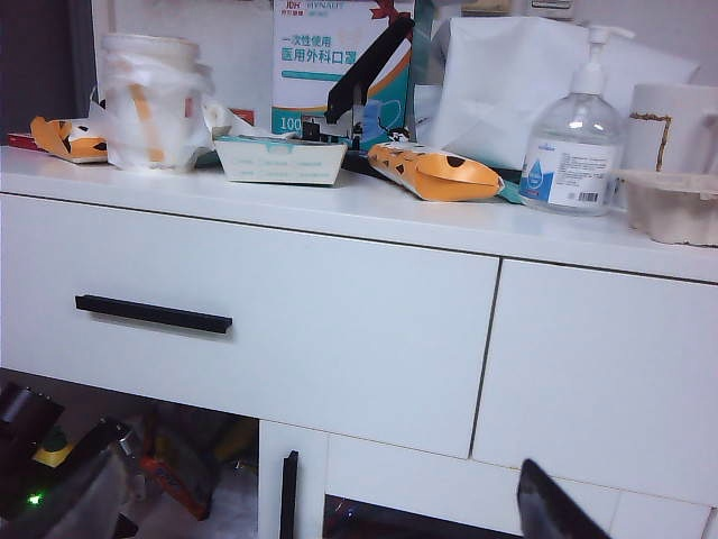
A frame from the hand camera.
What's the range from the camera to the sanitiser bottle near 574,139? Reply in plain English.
Measured from the camera, the sanitiser bottle near 574,139 is 449 mm away.
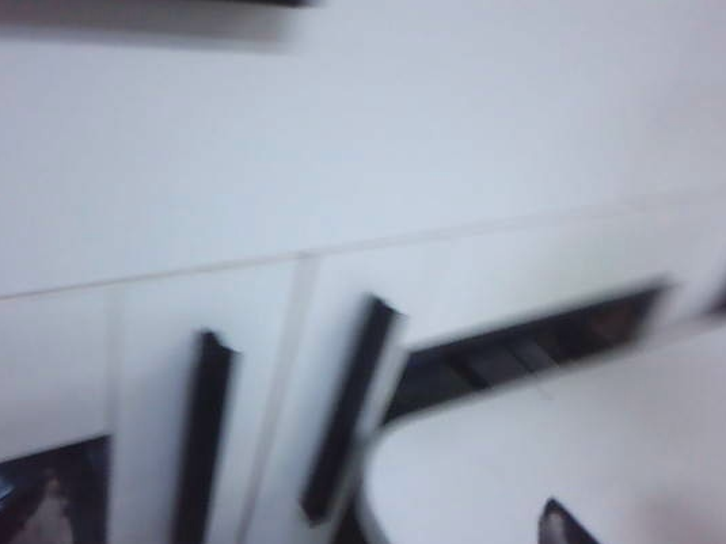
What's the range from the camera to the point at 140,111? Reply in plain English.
Measured from the camera, the point at 140,111 is 166 mm away.
